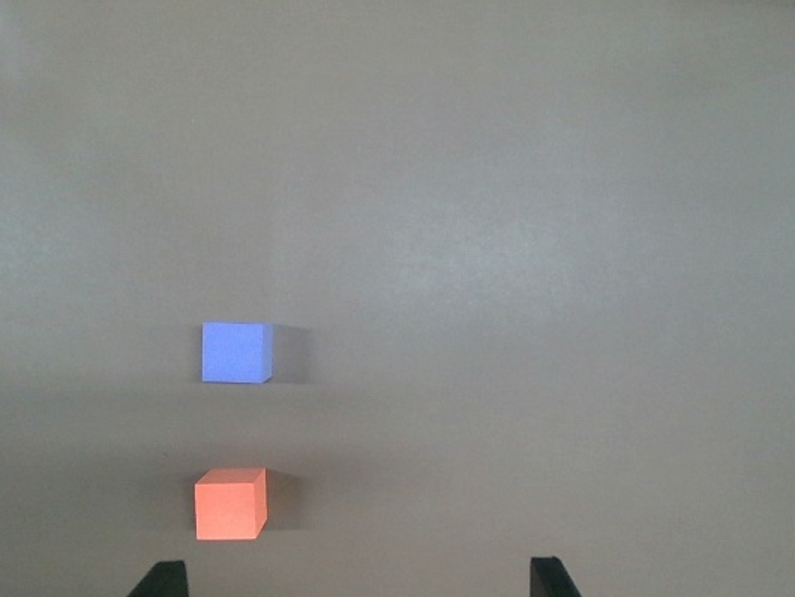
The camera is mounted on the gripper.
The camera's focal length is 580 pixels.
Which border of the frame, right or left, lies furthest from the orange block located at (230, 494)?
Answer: Right
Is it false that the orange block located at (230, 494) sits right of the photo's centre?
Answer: Yes
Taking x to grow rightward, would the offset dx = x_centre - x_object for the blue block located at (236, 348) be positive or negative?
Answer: Positive
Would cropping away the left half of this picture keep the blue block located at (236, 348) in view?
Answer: No
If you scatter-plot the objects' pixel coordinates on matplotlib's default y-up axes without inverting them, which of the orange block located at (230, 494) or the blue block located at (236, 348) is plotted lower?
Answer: The blue block
